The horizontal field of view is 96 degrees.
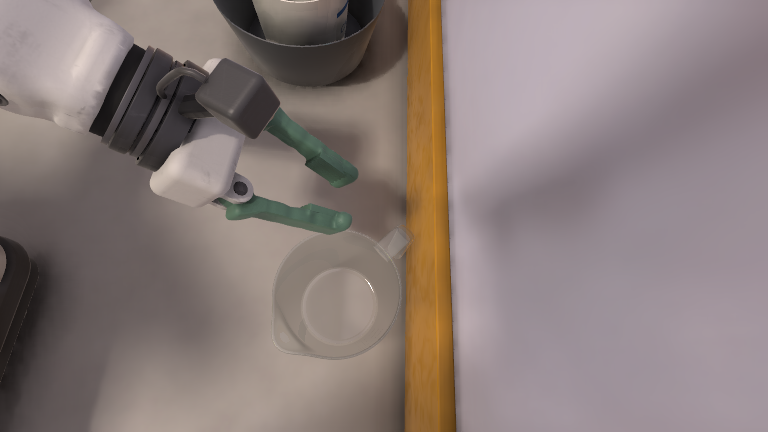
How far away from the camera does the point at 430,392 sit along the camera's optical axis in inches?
12.11

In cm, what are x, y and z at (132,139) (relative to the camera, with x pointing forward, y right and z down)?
(18.3, -13.3, -4.0)

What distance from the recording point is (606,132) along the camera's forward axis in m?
0.13

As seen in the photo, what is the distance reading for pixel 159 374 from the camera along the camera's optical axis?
1.343 ft

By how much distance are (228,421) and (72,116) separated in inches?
14.57

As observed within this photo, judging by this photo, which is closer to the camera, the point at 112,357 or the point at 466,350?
the point at 466,350

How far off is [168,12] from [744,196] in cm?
75.9

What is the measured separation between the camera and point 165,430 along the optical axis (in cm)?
39.2

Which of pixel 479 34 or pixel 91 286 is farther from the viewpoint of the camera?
pixel 91 286

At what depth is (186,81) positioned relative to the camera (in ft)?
0.61

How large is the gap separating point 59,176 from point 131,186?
0.313ft

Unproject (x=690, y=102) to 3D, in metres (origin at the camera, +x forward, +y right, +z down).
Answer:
(0.099, 0.088, -0.033)

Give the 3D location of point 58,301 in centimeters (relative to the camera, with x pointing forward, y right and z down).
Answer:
(42.3, -39.8, 10.5)

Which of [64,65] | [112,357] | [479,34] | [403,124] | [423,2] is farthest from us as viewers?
[403,124]

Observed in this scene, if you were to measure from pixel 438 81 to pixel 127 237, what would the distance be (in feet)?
1.46

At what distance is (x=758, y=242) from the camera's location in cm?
8.1

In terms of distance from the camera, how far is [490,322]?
22.6cm

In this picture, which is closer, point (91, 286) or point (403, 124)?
point (91, 286)

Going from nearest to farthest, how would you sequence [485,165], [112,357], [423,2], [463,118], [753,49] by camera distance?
[753,49] → [485,165] → [463,118] → [112,357] → [423,2]

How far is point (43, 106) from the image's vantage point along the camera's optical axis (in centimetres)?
16.4

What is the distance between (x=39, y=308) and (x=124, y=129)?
15.88 inches

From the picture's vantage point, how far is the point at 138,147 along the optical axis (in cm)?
18.9

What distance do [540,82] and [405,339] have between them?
35.7 centimetres
